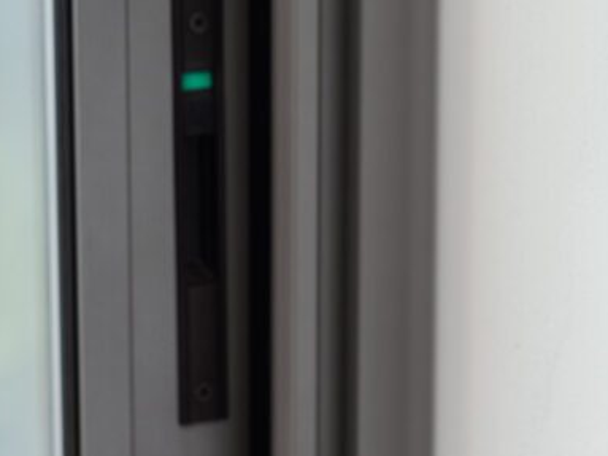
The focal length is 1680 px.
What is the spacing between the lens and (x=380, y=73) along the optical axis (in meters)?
0.93

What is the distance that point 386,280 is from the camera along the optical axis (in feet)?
3.13

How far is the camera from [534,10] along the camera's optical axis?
2.69 ft

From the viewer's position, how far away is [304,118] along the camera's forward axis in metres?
0.94

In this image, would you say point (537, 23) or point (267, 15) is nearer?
point (537, 23)

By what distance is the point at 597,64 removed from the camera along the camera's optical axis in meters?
0.77

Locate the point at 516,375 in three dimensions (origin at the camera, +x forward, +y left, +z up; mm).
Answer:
(866, -111, -77)

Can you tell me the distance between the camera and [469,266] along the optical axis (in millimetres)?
903

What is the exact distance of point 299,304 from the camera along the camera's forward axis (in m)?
0.96

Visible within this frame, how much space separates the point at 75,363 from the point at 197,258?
3.7 inches

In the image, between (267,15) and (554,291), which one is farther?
(267,15)

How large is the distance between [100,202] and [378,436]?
21 centimetres

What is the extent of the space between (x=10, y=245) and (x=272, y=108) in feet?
0.59

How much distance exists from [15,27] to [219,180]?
0.15 metres

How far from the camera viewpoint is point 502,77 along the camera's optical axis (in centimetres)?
85

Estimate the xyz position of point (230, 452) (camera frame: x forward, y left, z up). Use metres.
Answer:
(1.03, 0.04, -0.14)

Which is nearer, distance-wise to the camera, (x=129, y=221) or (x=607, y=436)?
(x=607, y=436)

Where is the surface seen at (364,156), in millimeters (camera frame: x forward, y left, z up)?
(938, -34, 40)

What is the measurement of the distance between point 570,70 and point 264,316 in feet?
0.97

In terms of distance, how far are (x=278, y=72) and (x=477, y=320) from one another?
0.18 m

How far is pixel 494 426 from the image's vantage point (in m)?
0.89
